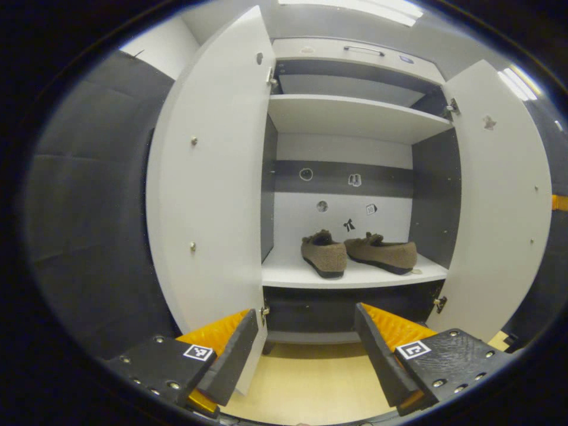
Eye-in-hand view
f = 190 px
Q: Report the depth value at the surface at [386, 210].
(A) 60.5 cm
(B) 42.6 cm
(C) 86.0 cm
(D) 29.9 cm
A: (A) 60.5 cm
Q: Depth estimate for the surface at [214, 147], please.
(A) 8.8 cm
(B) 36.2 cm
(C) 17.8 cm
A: (C) 17.8 cm
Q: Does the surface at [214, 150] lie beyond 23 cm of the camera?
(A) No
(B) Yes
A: (A) No
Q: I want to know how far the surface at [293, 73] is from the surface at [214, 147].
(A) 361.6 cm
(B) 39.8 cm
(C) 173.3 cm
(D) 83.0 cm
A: (B) 39.8 cm
